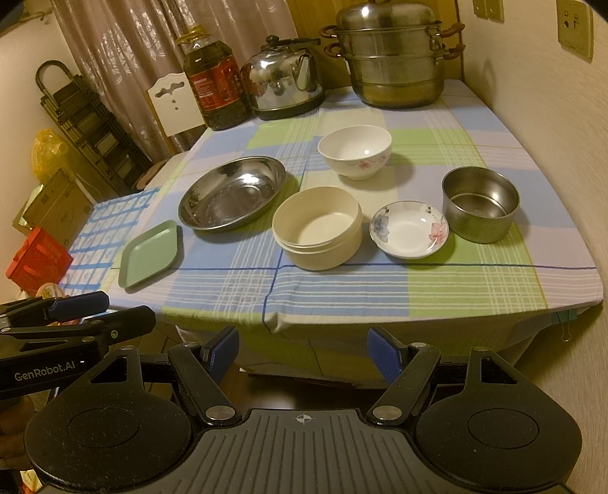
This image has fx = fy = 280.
Determine whether point 356,311 is positioned farther from the camera than point 292,220.
=> No
So is point 442,164 further from the camera than 0.2 m, would you say?
=> Yes
depth of point 468,195
Measure in m. Just the number.
=> 0.364
Estimate how far from the lens point 93,145 is. Measure in m. Just the number.
=> 1.687
depth of point 267,333 relative to point 423,461, how much more
Measure in m. Just the number.
=> 0.323
